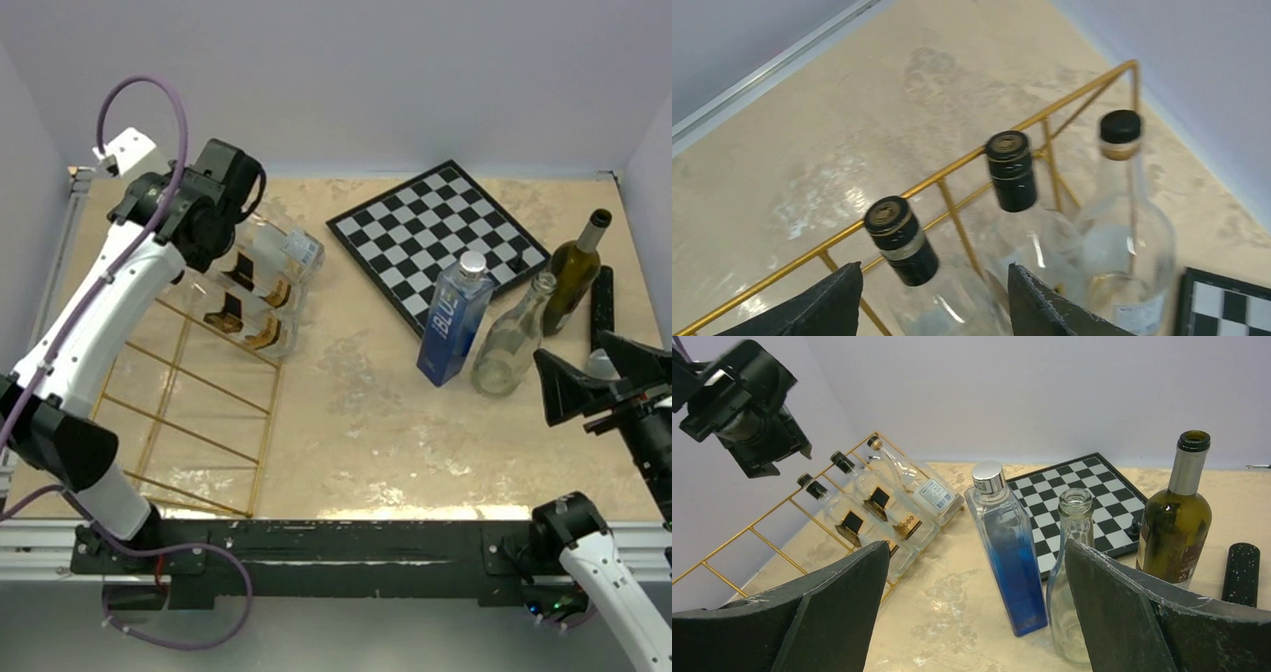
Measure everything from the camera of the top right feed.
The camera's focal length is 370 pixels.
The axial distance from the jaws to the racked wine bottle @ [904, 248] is 46 mm.
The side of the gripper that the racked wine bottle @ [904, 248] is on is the left.
